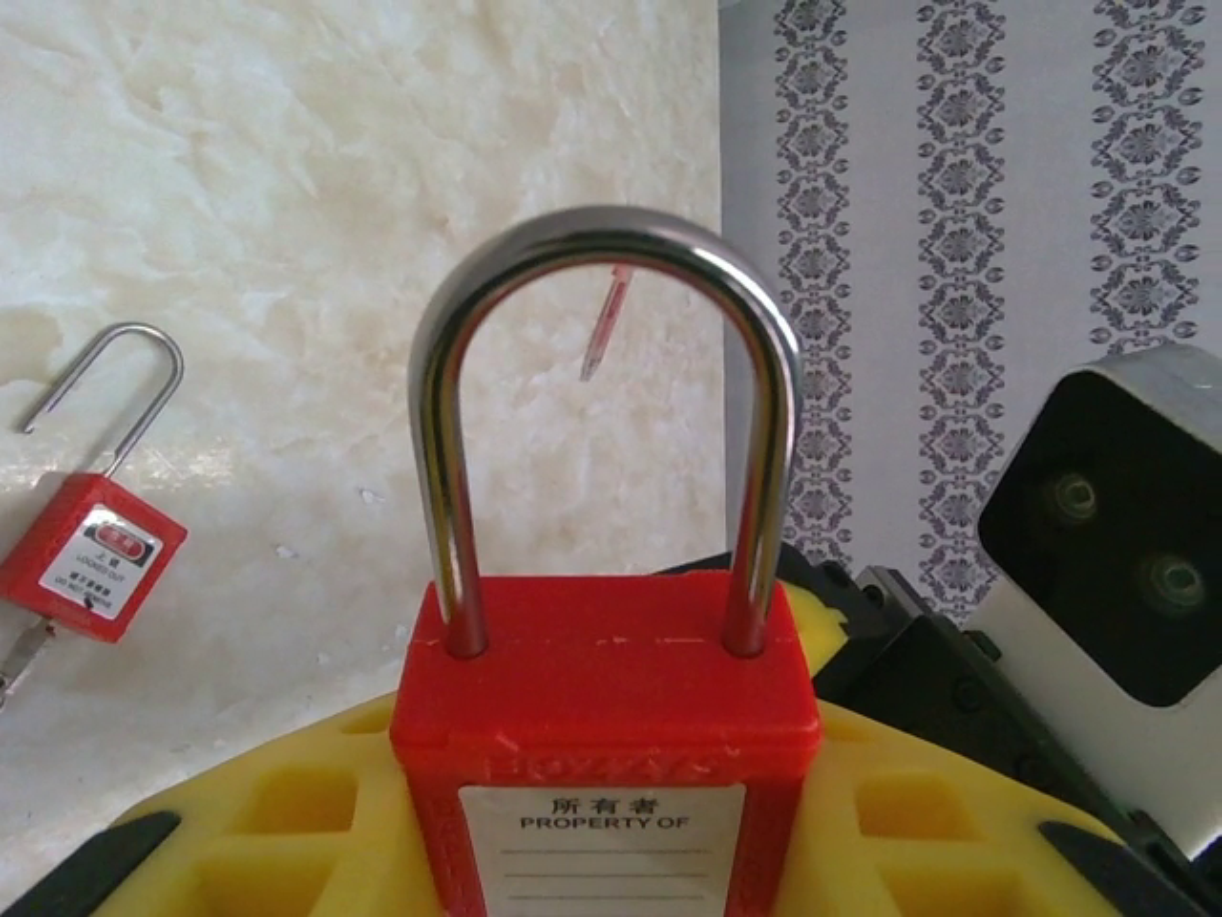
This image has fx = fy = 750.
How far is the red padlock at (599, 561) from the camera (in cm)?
6.6
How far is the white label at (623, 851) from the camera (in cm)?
7.2
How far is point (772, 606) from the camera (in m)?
0.08
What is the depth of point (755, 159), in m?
0.76
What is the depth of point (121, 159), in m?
0.27
